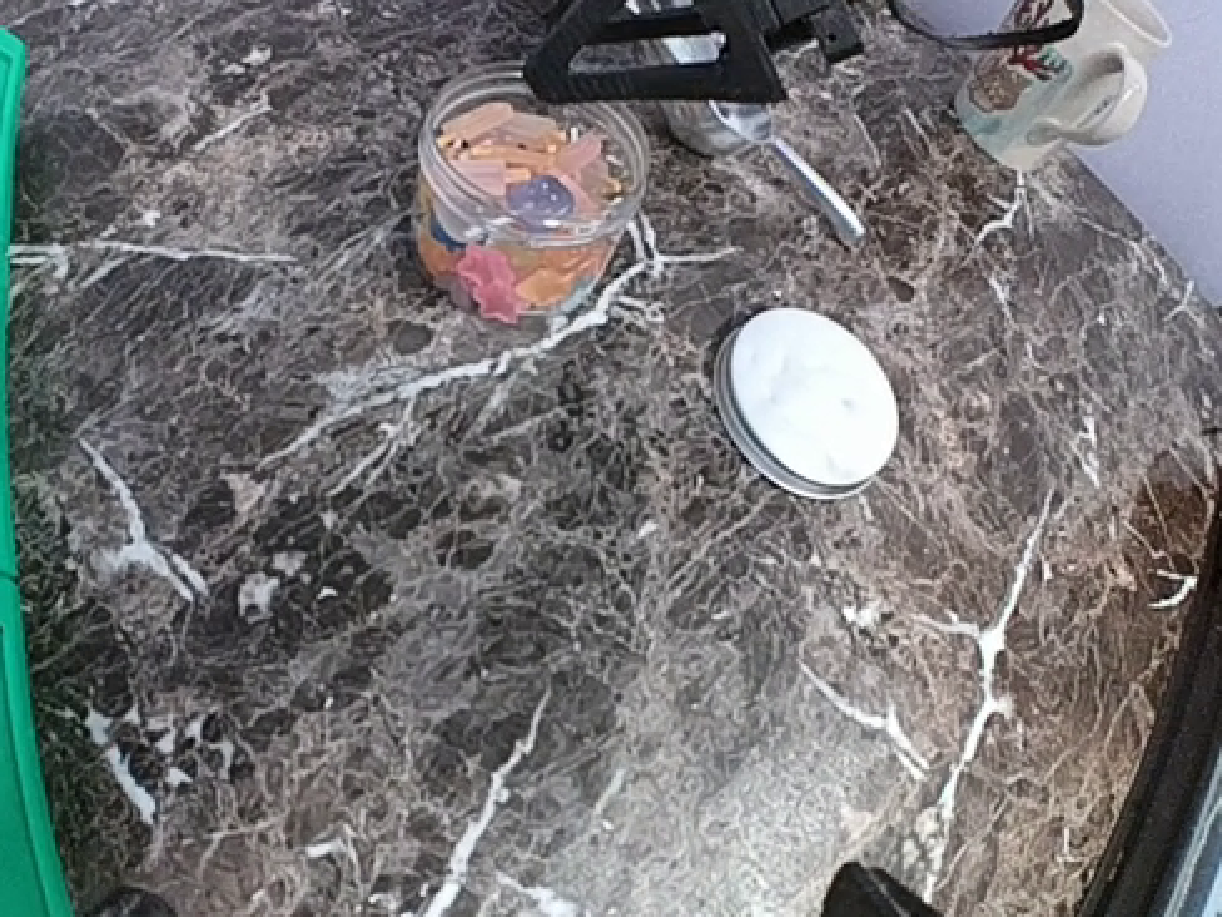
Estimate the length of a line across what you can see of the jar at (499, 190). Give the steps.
Physical span ≈ 7.7 cm
Edge pixels: (420, 159), (620, 238)
Apparent span = √((620 − 420)² + (238 − 159)²) = 215 px
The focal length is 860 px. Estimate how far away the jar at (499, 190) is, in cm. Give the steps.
Depth = focal length × physical span ÷ apparent span = 860 × 7.7 ÷ 215 = 30.8 cm
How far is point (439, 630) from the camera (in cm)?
27.5
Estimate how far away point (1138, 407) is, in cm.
40.0
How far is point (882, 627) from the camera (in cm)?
30.7
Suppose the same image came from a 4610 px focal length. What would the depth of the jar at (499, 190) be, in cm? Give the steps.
Depth = focal length × physical span ÷ apparent span = 4610 × 7.7 ÷ 215 = 165.1 cm
